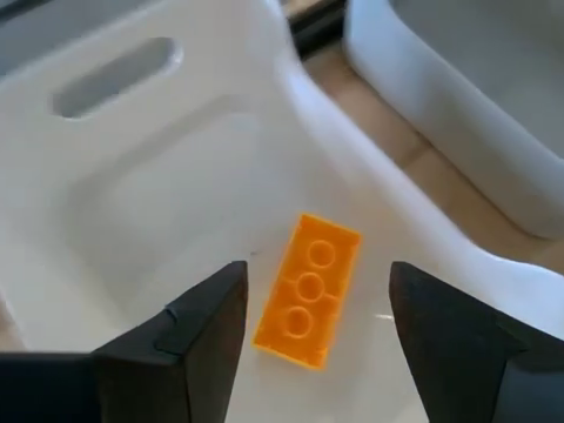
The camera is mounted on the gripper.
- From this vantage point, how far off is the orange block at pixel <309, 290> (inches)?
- Depth: 6.6 in.
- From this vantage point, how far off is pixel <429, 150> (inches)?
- Roughly 8.9 in.
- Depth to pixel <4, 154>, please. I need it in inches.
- I'd say 5.8 in.
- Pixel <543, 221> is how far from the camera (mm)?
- I'd estimate 193 mm.
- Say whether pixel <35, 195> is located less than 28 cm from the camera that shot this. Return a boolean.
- True
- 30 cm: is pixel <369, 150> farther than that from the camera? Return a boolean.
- False
